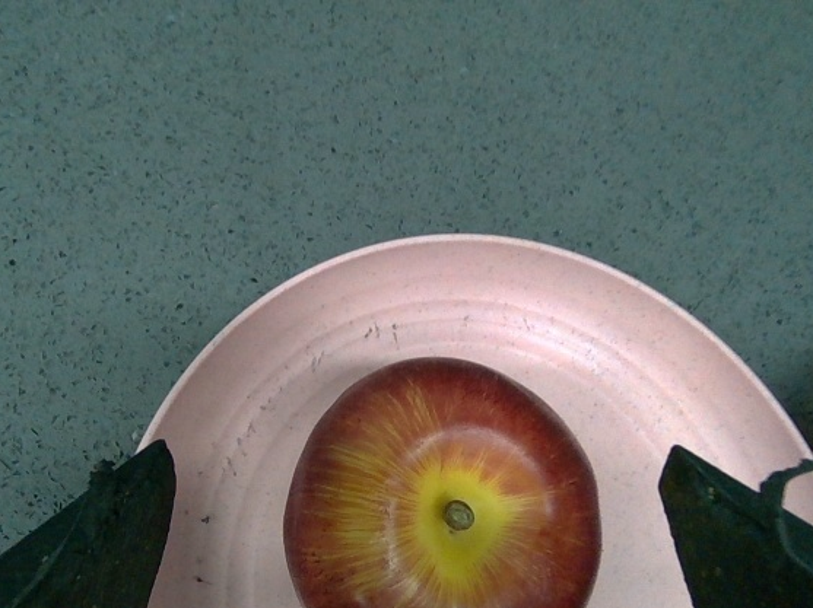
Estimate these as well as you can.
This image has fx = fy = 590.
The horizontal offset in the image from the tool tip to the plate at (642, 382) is 9.2 centimeters to the right.
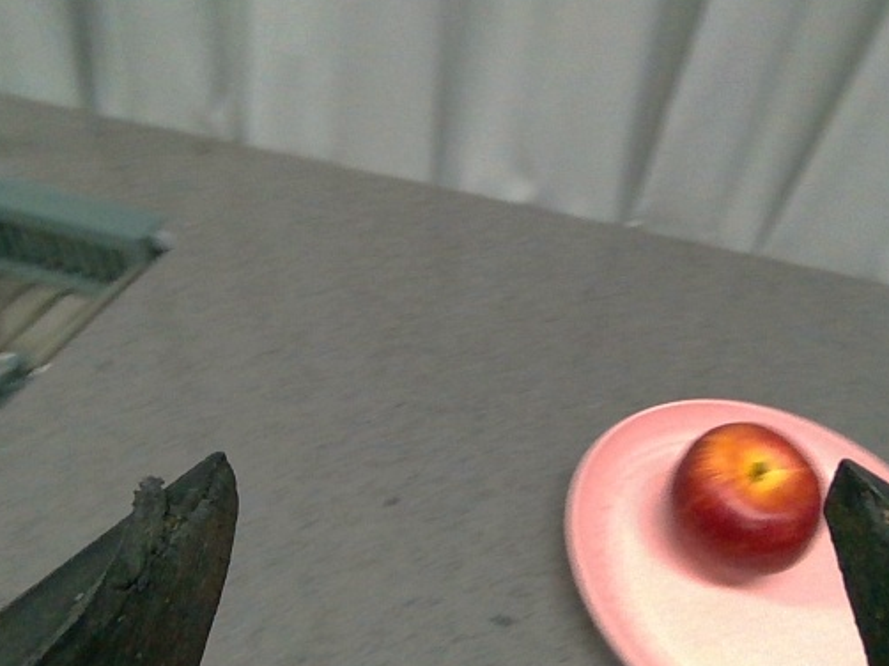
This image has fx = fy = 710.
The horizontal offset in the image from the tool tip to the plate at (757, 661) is 14.2 centimeters to the right.
